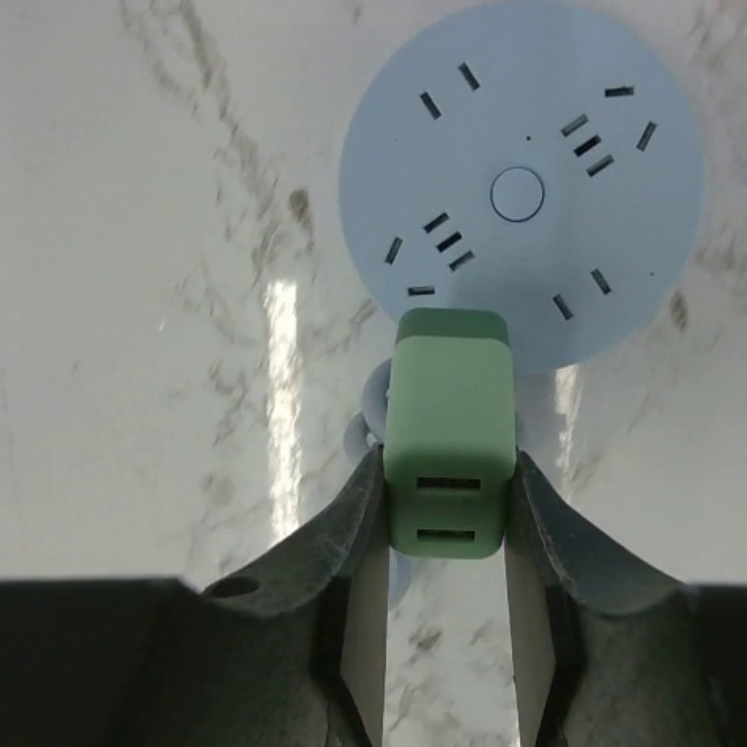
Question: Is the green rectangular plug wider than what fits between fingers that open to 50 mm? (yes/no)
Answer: no

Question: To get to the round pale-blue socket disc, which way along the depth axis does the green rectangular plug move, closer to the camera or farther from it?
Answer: farther

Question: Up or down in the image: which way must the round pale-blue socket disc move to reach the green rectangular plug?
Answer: down

